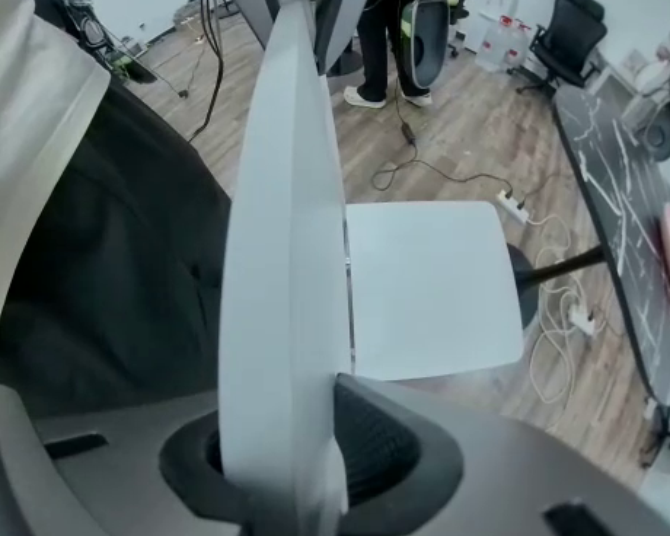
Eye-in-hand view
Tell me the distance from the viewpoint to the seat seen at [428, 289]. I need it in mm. 442 mm
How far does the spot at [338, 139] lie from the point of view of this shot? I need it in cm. 111.6 cm
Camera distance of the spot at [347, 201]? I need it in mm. 1007 mm
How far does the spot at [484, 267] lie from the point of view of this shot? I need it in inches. 18.2 in
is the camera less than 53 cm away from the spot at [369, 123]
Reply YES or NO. NO
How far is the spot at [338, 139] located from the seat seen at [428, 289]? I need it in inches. 40.1 in
